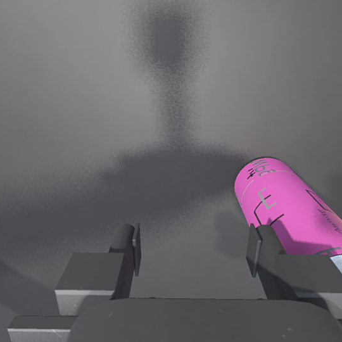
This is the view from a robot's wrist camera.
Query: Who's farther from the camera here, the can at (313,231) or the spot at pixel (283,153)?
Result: spot at pixel (283,153)
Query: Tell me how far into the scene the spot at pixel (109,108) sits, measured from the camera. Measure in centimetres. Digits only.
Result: 23.2
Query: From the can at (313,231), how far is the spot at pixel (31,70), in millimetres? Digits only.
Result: 229
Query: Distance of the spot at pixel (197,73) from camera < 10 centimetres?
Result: Nope.
